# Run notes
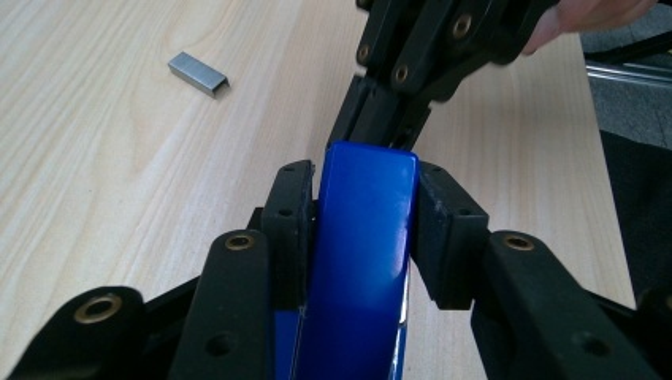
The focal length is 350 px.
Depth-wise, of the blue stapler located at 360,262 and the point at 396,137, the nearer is the blue stapler located at 360,262.
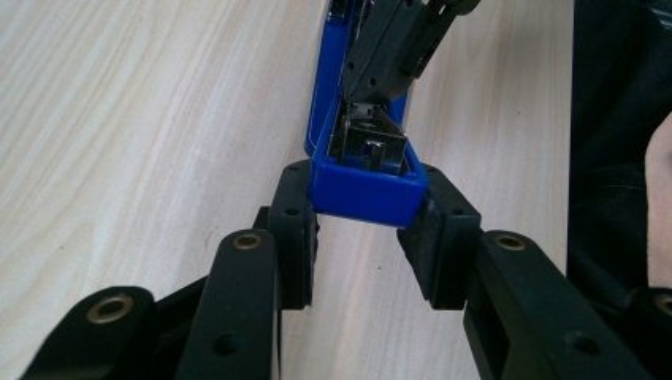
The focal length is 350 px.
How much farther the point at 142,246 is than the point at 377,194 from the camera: 9 cm.
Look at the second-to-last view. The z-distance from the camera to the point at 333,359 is 7 cm.
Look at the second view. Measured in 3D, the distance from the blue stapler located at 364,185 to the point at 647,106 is 28 cm.
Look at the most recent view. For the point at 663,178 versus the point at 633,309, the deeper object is the point at 663,178.
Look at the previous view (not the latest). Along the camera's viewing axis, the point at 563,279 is 6 cm out.
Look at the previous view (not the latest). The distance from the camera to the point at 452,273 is 8 cm.
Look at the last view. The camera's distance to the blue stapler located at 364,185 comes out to 8 cm.
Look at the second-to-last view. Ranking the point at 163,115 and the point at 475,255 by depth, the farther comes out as the point at 163,115.
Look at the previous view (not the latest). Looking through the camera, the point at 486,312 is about 7 cm away.
